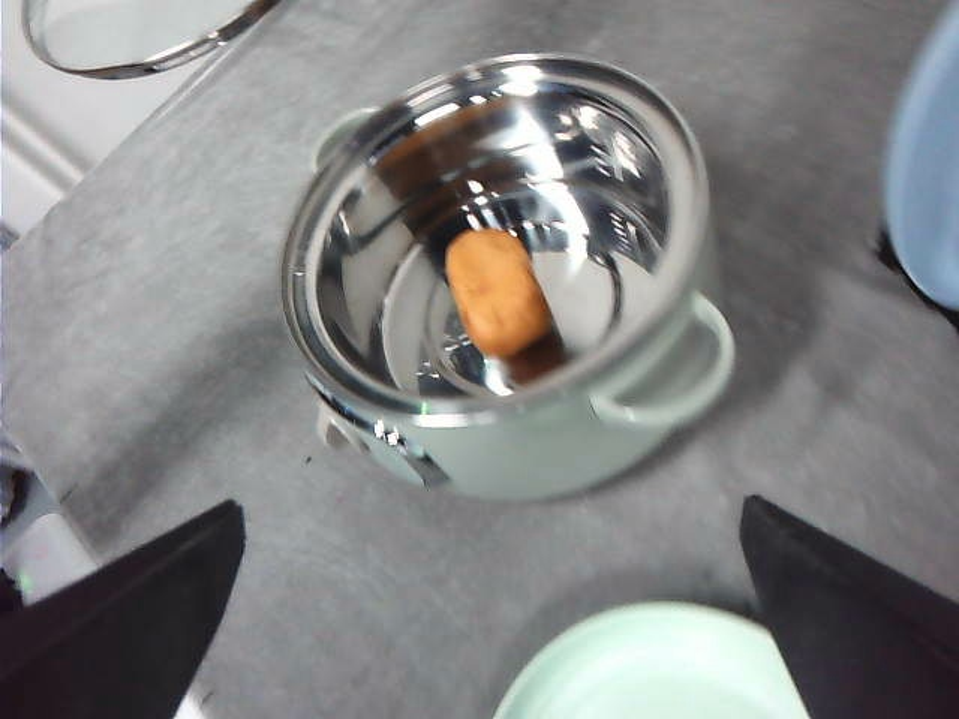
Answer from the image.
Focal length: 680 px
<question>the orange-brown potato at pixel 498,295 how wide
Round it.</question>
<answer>about 2 inches</answer>
